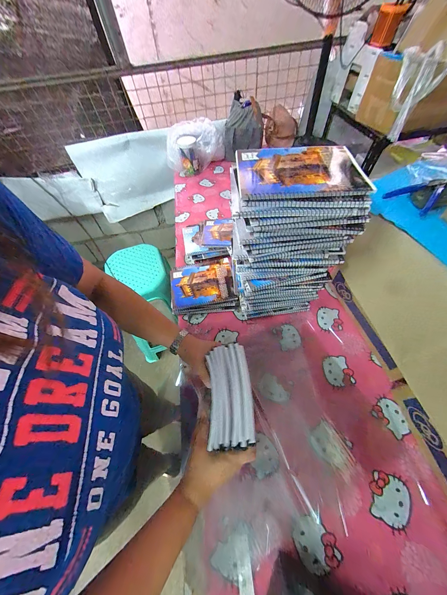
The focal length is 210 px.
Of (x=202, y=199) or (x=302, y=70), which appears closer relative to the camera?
(x=202, y=199)

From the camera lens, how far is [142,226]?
154.1cm

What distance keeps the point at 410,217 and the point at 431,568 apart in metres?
0.62

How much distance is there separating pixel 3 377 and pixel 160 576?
11.97 inches

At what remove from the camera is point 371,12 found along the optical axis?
0.83m

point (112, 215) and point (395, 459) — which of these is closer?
point (395, 459)

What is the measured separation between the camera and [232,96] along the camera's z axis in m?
1.07

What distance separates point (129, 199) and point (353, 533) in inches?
65.88

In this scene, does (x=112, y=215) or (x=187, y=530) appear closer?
(x=187, y=530)

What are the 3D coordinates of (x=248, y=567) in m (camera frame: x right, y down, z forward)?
(0.045, 0.479, 0.374)

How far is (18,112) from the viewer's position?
1013 mm

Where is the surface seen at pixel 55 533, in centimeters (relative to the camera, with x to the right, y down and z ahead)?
(-12.6, 17.7, 15.8)

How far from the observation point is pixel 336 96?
1136 mm

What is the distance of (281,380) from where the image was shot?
1.777ft

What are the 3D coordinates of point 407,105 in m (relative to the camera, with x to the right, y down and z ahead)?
(0.687, -0.718, 0.786)

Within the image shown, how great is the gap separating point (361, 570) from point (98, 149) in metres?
1.80

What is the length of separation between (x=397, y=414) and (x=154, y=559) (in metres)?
0.54

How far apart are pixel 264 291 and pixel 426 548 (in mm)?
551

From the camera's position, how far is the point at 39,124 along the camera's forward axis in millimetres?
1059

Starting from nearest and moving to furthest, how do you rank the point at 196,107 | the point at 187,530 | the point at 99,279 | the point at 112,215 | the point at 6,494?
the point at 6,494, the point at 187,530, the point at 99,279, the point at 196,107, the point at 112,215

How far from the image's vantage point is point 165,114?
1.13 meters

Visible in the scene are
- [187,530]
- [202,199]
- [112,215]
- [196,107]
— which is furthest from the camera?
[112,215]

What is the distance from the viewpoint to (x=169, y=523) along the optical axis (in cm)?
29.4
